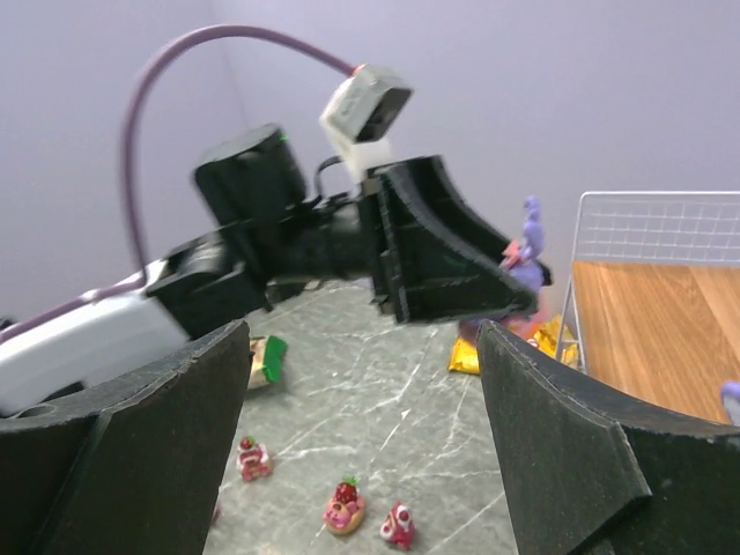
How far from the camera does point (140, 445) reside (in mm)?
81

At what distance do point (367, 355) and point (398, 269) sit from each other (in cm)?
69.4

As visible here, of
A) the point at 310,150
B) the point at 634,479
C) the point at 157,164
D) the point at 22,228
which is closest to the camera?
the point at 634,479

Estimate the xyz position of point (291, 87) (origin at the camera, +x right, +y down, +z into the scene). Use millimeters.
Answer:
(-179, -389, 938)

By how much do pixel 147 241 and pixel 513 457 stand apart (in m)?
0.952

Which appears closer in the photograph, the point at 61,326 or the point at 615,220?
the point at 61,326

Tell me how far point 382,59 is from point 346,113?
587mm

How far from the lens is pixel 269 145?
298 millimetres

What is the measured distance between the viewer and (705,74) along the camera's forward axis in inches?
21.81

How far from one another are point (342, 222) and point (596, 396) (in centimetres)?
24.8

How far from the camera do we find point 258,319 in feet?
3.621

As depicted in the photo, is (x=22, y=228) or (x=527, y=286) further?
(x=22, y=228)

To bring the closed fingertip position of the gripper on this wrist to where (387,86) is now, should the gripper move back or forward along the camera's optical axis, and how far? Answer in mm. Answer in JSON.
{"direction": "forward", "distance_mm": 113}

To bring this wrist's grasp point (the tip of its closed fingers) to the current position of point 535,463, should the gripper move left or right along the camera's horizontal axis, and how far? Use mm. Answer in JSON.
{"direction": "right", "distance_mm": 38}

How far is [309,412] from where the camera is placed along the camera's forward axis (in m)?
0.843

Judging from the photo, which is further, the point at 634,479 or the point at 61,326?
the point at 61,326

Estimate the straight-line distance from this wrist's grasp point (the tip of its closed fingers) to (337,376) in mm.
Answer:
786

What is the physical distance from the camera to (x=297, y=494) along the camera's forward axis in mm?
708

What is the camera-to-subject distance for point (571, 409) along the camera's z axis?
0.076 metres

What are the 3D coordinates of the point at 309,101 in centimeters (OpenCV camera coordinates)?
(-14.3, -35.8, 93.3)

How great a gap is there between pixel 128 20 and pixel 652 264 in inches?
35.75

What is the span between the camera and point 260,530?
668 mm

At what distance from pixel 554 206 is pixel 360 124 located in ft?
1.912

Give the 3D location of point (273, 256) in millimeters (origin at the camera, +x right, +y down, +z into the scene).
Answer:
(-78, -14, 339)

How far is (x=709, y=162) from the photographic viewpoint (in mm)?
603

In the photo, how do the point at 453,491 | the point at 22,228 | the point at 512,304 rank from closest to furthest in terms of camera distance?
the point at 512,304, the point at 453,491, the point at 22,228

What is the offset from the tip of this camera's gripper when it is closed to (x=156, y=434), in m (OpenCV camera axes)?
(-0.037, 0.012, -0.062)
